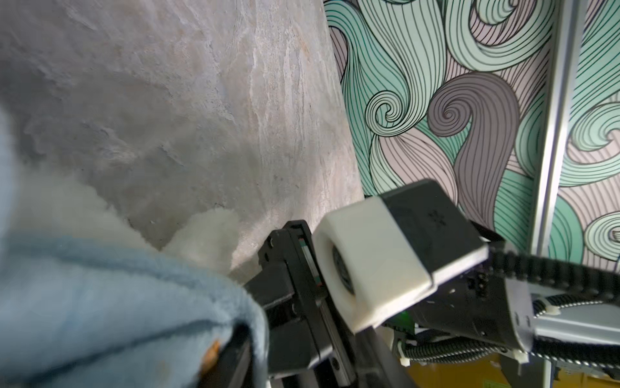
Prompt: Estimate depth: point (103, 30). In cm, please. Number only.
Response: 15.3

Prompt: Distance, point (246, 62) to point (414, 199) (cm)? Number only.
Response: 27.6

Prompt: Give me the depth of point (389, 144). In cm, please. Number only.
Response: 62.9

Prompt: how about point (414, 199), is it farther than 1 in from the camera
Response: yes

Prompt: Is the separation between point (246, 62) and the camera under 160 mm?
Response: no

